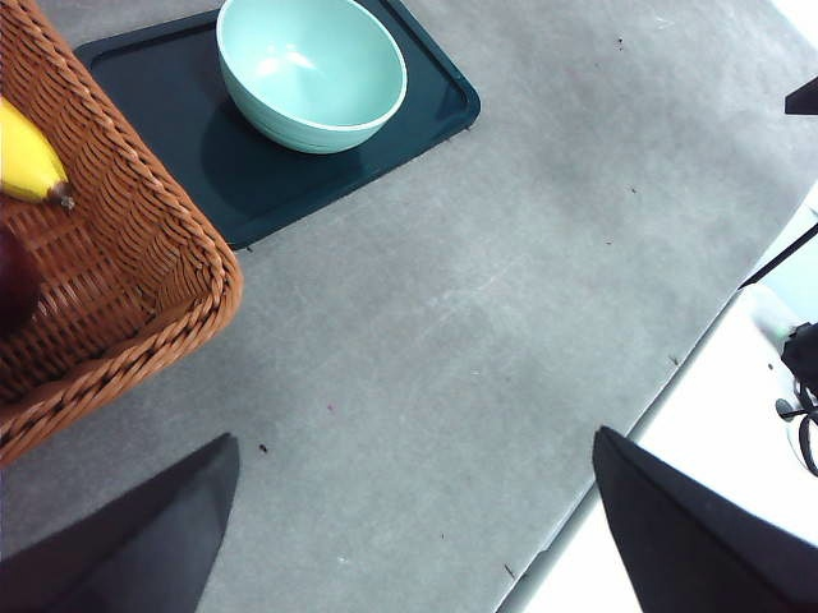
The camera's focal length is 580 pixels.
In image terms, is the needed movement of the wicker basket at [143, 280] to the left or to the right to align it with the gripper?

Right

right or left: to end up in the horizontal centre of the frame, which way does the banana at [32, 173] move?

Right

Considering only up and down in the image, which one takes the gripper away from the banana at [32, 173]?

Down

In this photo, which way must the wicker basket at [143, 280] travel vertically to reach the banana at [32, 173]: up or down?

Up

